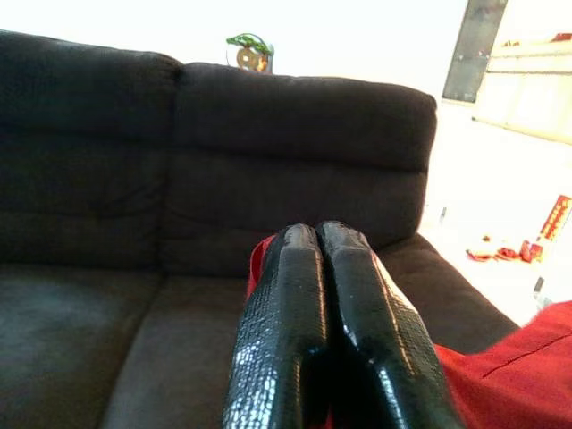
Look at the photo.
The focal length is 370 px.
Question: Depth reading at the surface at (149, 332)? In centimetres, please. Leave out the unit.
Answer: 67.9

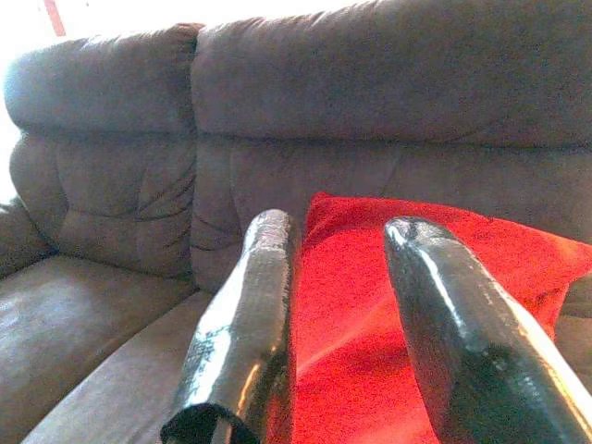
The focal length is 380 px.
Question: Depth reading at the surface at (539, 19)? In centimetres, please. Leave out the unit.
Answer: 43.8

